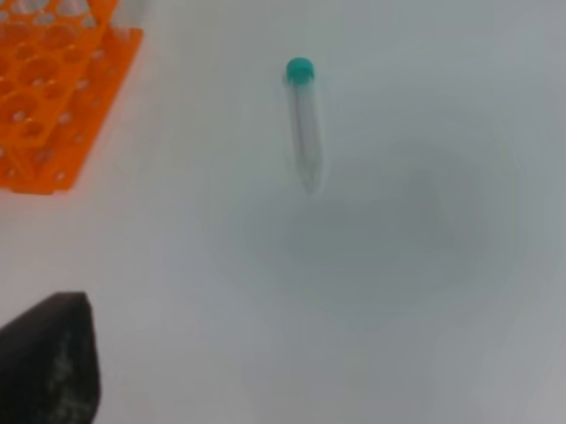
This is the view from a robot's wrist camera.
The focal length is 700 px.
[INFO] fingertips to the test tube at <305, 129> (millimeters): 389
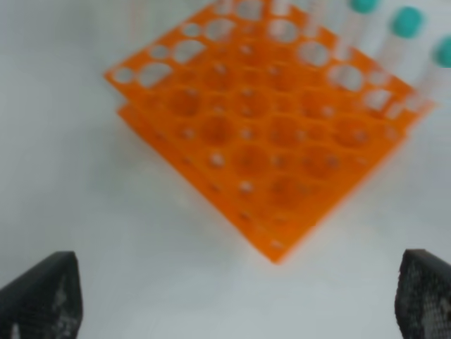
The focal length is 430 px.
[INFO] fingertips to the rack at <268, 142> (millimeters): 222
